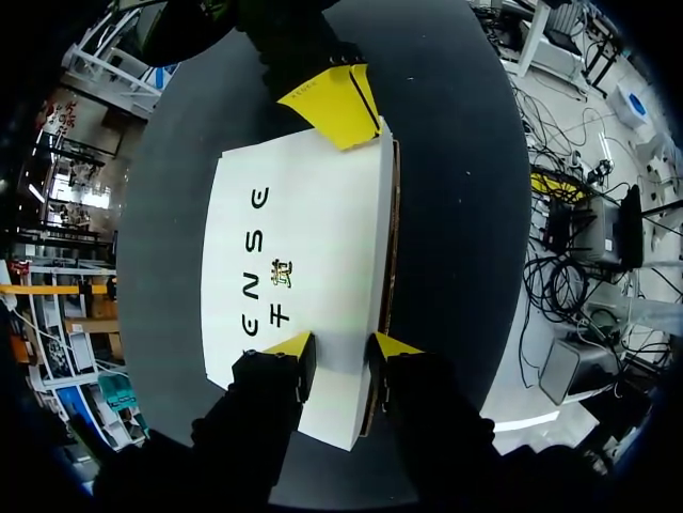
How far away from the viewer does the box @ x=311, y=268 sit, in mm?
109

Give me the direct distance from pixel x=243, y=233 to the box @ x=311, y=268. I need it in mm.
55

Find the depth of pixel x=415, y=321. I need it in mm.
145

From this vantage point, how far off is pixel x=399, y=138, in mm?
153

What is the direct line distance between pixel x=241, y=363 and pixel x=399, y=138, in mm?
173

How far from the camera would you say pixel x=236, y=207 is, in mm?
136

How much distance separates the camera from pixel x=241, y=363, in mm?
73

